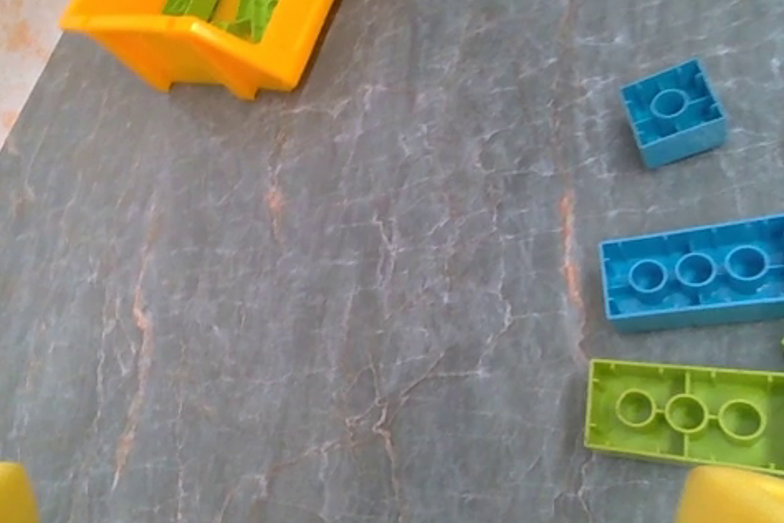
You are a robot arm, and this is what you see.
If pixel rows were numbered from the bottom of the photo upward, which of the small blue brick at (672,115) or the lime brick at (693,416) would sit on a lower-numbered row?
the lime brick

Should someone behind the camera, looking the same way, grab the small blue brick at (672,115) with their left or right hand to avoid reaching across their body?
right

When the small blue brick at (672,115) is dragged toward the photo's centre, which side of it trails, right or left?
right

